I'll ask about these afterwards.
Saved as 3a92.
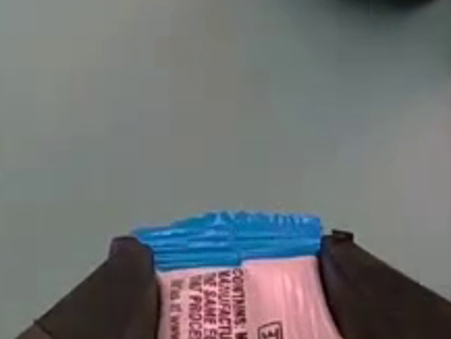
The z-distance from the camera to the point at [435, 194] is forty-six centimetres.
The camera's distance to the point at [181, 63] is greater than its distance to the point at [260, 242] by twenty-six centimetres.
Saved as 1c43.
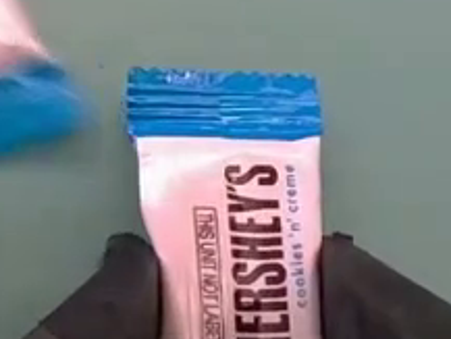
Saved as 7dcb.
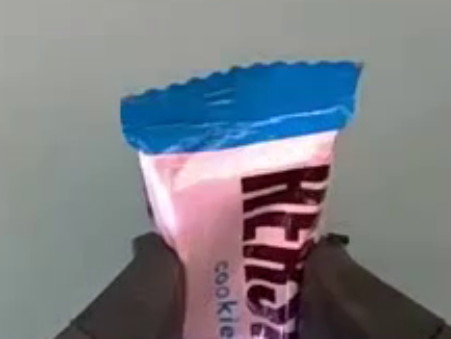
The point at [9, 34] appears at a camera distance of thirteen centimetres.
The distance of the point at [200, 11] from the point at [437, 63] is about five centimetres.
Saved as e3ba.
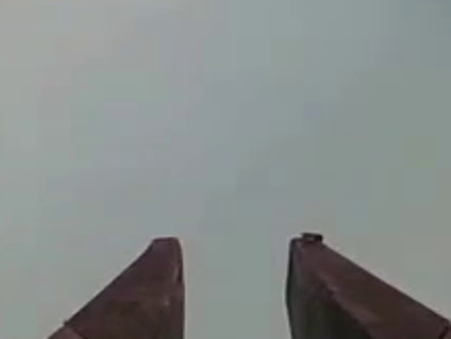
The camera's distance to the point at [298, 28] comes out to fifty centimetres.
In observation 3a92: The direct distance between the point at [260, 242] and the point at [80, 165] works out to nineteen centimetres.
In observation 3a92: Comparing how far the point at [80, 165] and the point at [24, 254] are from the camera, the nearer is the point at [24, 254].
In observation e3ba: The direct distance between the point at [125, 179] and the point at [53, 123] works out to six centimetres.
